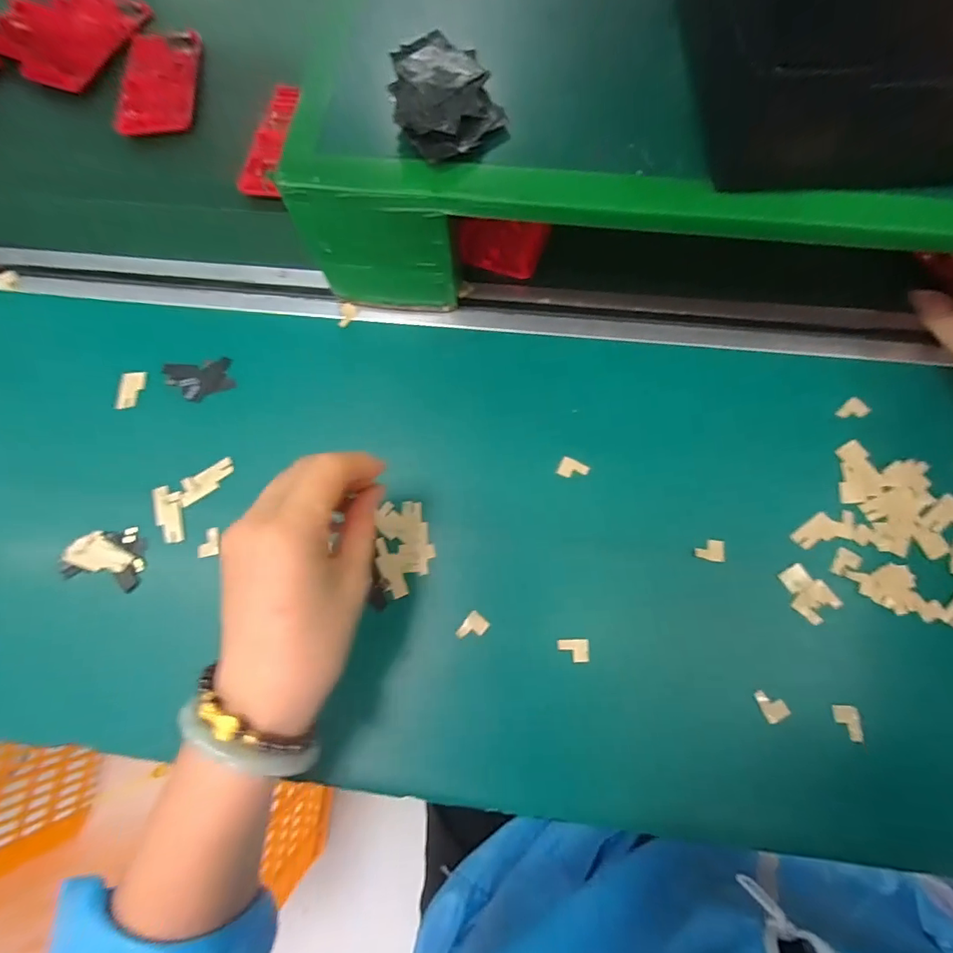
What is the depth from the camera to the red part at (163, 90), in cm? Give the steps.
Opposite edges: (153, 33), (153, 136)
Physical size across the view ≈ 9.2 cm
Size in pixels = 136 - 33 = 103 px
Focal length ≈ 470 px
Distance = focal length × physical size / size in pixels = 470 × 9.2 / 103 = 42.0 cm
